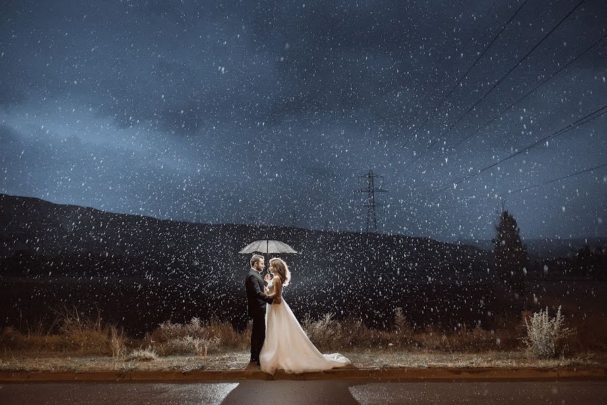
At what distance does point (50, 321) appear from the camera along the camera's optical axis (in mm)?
26875

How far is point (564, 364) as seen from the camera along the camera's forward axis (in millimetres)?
8719

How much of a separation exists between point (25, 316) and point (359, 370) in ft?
89.8

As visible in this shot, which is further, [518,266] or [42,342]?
[518,266]

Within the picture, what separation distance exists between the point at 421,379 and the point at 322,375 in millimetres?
1739

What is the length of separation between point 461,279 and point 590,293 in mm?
31492

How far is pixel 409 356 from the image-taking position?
1023 cm

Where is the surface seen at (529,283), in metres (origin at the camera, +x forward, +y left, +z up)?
(51.72, -25.03, -9.02)

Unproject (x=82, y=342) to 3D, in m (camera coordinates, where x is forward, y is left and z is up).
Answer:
(11.91, 5.64, -3.58)

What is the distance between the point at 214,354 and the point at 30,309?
28110mm

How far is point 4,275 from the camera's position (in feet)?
235

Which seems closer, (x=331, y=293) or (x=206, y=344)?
(x=206, y=344)

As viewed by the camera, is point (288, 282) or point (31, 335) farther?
point (31, 335)

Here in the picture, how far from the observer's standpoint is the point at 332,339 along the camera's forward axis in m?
12.0

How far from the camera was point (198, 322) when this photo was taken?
42.3 feet

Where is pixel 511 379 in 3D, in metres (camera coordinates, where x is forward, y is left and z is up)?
(8.18, -3.65, -3.09)

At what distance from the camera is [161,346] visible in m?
11.4

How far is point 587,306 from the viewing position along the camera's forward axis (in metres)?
29.4

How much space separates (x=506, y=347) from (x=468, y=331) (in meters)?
6.85

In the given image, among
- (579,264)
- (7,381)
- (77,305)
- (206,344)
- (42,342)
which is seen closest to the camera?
(7,381)

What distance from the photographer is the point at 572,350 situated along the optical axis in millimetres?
10805

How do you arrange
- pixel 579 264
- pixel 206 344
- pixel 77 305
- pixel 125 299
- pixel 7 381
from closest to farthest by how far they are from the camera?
pixel 7 381, pixel 206 344, pixel 77 305, pixel 125 299, pixel 579 264

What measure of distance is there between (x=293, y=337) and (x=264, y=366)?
0.76 metres
